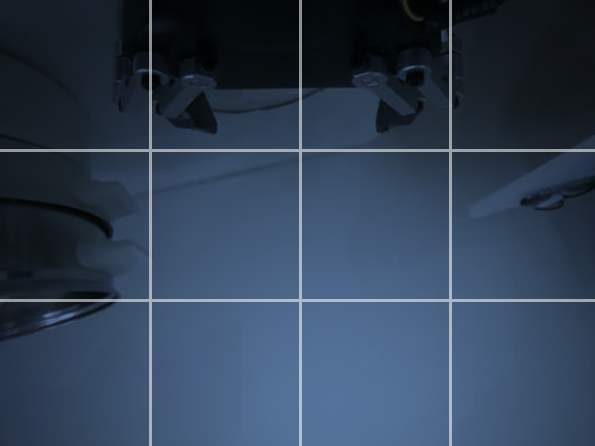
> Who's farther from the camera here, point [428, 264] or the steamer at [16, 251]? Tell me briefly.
It's point [428, 264].
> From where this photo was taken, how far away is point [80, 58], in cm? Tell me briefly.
About 38.8 centimeters.
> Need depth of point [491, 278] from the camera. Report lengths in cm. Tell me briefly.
That's 74.5 centimeters.
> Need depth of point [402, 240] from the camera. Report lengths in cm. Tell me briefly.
75.1 centimeters.
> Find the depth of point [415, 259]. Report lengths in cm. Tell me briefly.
Maybe 74.5 centimeters.
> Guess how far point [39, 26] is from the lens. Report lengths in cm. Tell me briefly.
34.1 centimeters.
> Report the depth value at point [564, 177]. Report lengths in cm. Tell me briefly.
Estimated at 51.0 centimeters.
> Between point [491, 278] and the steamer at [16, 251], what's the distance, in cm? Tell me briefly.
Looks like 73.5 centimeters.
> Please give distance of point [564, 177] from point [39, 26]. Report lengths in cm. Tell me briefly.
My estimate is 60.7 centimeters.
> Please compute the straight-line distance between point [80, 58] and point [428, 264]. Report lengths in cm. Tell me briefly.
About 62.5 centimeters apart.
